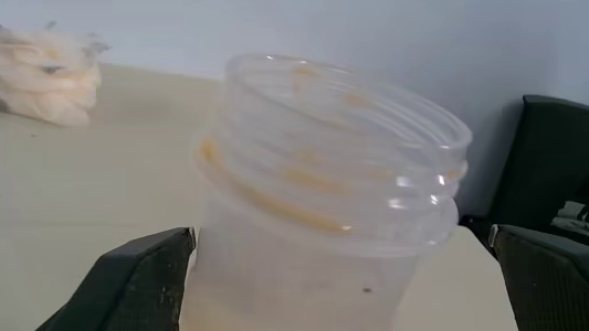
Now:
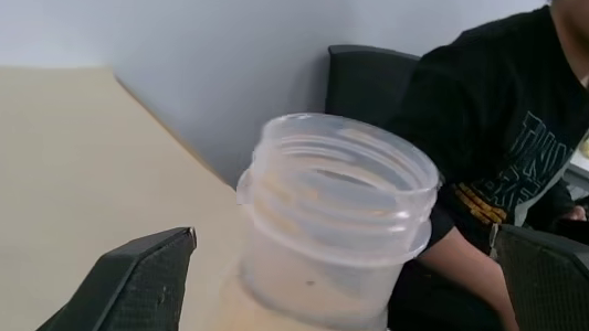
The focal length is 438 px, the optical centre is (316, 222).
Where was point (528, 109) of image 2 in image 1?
out of view
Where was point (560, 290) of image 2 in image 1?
on the gripper
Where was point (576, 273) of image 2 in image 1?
on the gripper
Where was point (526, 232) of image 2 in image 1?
on the gripper
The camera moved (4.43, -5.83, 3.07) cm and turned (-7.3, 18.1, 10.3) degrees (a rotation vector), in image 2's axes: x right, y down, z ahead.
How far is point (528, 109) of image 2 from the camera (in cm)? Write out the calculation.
Same point in image 1: out of view, so can't triangulate
Depth ≈ 76.5 cm
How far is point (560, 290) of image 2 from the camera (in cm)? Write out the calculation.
Same point in image 1: it moves with the camera, so can't triangulate
Depth ≈ 7.5 cm
